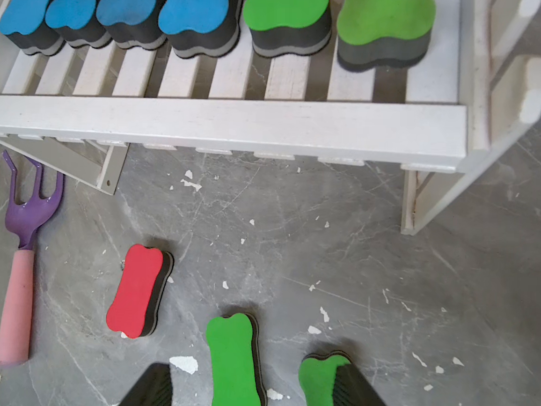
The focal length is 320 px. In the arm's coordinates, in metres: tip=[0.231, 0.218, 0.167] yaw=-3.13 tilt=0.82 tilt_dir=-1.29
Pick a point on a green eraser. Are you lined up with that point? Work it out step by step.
Green eraser: at (238, 401)
Spot straight below the gripper: (306, 341)
Error right in the image ≈ -0.049 m
Error up in the image ≈ -0.037 m
Image right, in the arm's axes = (cos(yaw), sin(yaw)) = (cos(-3.13), sin(-3.13)) = (-1.000, -0.012)
Image up, in the arm's axes = (-sin(yaw), cos(yaw)) = (0.012, -1.000)
Move = error right × image right + error up × image up = -0.049 × (-1.000, -0.012) + (-0.037) × (0.012, -1.000) = (0.049, 0.038) m
New position = tip + move = (0.231, 0.218) + (0.049, 0.038) = (0.280, 0.256) m
Length of the move = √(0.049² + 0.038²) = 0.062 m
Lined up (within 0.02 m)? 0.062 ≥ 0.02, so no
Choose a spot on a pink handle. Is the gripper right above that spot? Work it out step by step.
Pink handle: at (13, 344)
Spot straight below the gripper: (306, 341)
Error right in the image ≈ -0.269 m
Error up in the image ≈ -0.009 m
Image right, in the arm's axes = (cos(yaw), sin(yaw)) = (cos(-3.13), sin(-3.13)) = (-1.000, -0.012)
Image up, in the arm's axes = (-sin(yaw), cos(yaw)) = (0.012, -1.000)
Move = error right × image right + error up × image up = -0.269 × (-1.000, -0.012) + (-0.009) × (0.012, -1.000) = (0.269, 0.012) m
New position = tip + move = (0.231, 0.218) + (0.269, 0.012) = (0.500, 0.230) m
Length of the move = √(0.269² + 0.012²) = 0.269 m
Lined up (within 0.02 m)? 0.269 ≥ 0.02, so no
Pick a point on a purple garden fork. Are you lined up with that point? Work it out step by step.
Purple garden fork: at (26, 215)
Spot straight below the gripper: (306, 341)
Error right in the image ≈ -0.300 m
Error up in the image ≈ 0.112 m
Image right, in the arm's axes = (cos(yaw), sin(yaw)) = (cos(-3.13), sin(-3.13)) = (-1.000, -0.012)
Image up, in the arm's axes = (-sin(yaw), cos(yaw)) = (0.012, -1.000)
Move = error right × image right + error up × image up = -0.300 × (-1.000, -0.012) + 0.112 × (0.012, -1.000) = (0.301, -0.108) m
New position = tip + move = (0.231, 0.218) + (0.301, -0.108) = (0.532, 0.110) m
Length of the move = √(0.301² + (-0.108)²) = 0.320 m
Lined up (within 0.02 m)? 0.320 ≥ 0.02, so no
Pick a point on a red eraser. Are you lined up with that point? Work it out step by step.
Red eraser: at (132, 313)
Spot straight below the gripper: (306, 341)
Error right in the image ≈ -0.144 m
Error up in the image ≈ 0.019 m
Image right, in the arm's axes = (cos(yaw), sin(yaw)) = (cos(-3.13), sin(-3.13)) = (-1.000, -0.012)
Image up, in the arm's axes = (-sin(yaw), cos(yaw)) = (0.012, -1.000)
Move = error right × image right + error up × image up = -0.144 × (-1.000, -0.012) + 0.019 × (0.012, -1.000) = (0.144, -0.017) m
New position = tip + move = (0.231, 0.218) + (0.144, -0.017) = (0.375, 0.201) m
Length of the move = √(0.144² + (-0.017)²) = 0.145 m
Lined up (within 0.02 m)? 0.145 ≥ 0.02, so no
